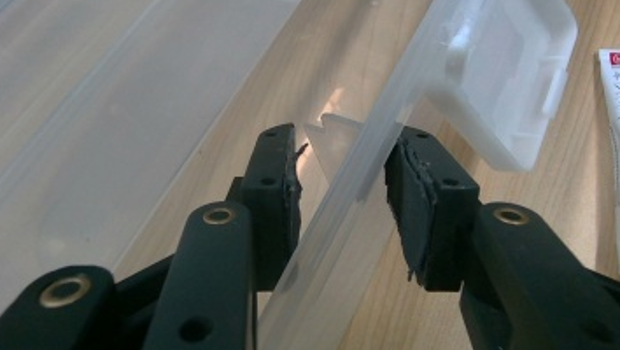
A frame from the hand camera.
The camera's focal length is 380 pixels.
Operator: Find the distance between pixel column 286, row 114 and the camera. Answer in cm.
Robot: Its depth is about 21.7 cm.
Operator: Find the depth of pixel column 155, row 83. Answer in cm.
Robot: About 24.6 cm from the camera.
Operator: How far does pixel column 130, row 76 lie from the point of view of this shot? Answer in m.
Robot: Estimated at 0.253 m.
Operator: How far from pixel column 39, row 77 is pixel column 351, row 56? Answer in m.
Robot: 0.221 m
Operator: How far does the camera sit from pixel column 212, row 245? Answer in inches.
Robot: The depth is 2.6 in.
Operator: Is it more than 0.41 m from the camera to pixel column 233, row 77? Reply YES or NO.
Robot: NO
